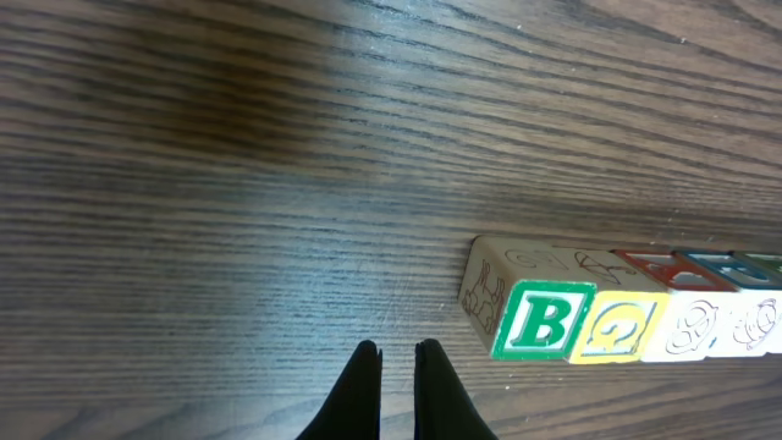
Input: How far does the yellow block located at (626, 313) lie from the point of view of this shot in millimetres? A rough figure will do. Answer in JSON.
Output: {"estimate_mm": 130}
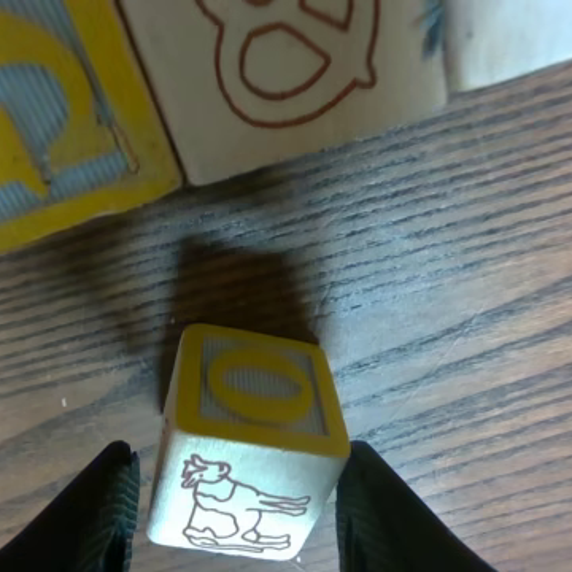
Input: How far does the yellow wooden cube located at (255, 439) lie from the point of view of this shot in millimetres? A rough figure will do. Answer in JSON.
Output: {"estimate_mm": 84}
